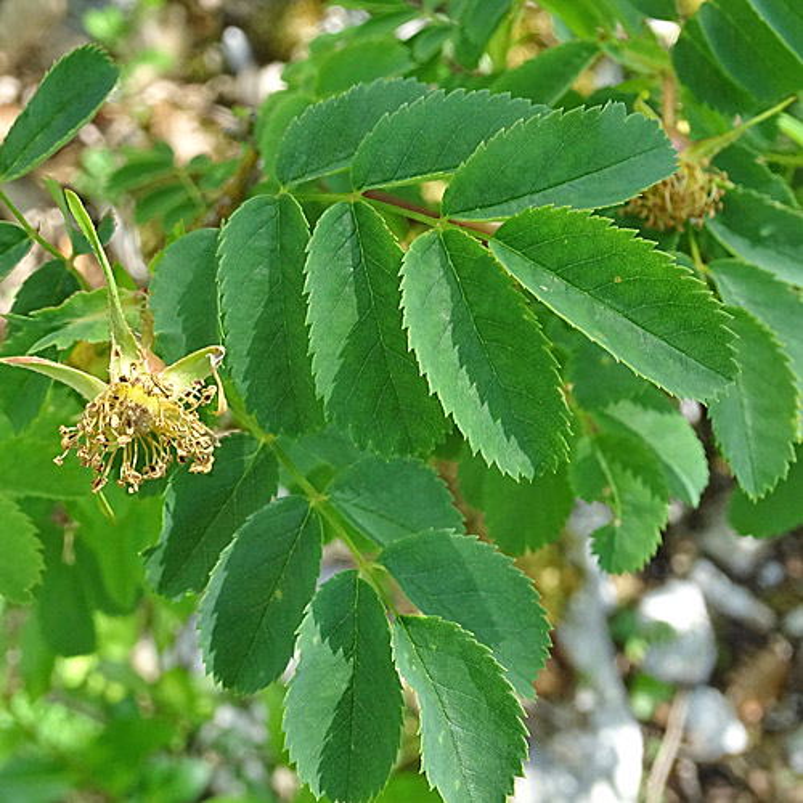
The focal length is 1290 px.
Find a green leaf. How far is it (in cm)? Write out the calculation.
Position in the image: (366, 334)
Opposite edges: (334, 206), (392, 453)
Span in pixels = √((392 − 334)² + (453 − 206)²) = 254 px
Actual span ≈ 2.8 cm
Distance = focal length × actual span / span in pixels = 1290 × 2.8 / 254 = 14.2 cm
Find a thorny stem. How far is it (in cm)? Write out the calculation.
Position in the image: (313, 498)
Opposite edges: (232, 394), (397, 614)
Span in pixels = √((397 − 232)² + (614 − 394)²) = 275 px
Actual span ≈ 3.5 cm
Distance = focal length × actual span / span in pixels = 1290 × 3.5 / 275 = 16.4 cm
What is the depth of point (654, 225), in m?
0.172
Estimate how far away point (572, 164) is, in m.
0.143
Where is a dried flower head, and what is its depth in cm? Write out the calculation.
Position in the image: (142, 427)
Opposite edges: (61, 445), (214, 395)
Span in pixels = √((214 − 61)² + (445 − 395)²) = 161 px
Actual span ≈ 1.9 cm
Distance = focal length × actual span / span in pixels = 1290 × 1.9 / 161 = 15.2 cm
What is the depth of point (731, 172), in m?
0.177
